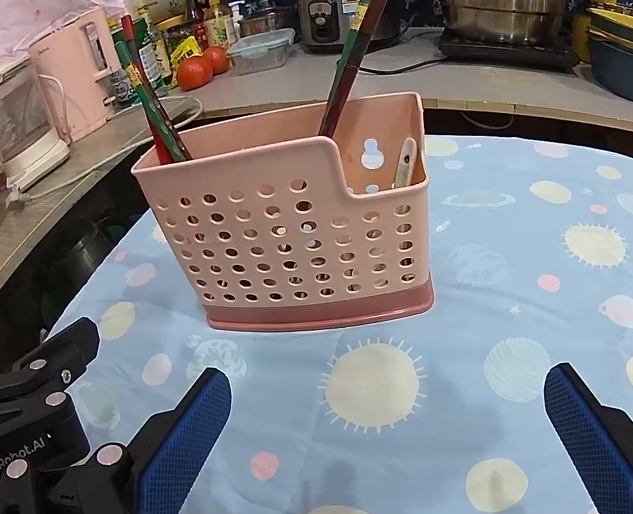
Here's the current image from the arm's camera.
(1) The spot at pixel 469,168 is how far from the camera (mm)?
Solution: about 415 millimetres
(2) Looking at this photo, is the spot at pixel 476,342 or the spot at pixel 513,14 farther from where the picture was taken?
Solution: the spot at pixel 513,14
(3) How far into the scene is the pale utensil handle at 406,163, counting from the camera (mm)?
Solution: about 256 millimetres
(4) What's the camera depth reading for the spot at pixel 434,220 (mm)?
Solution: about 354 millimetres
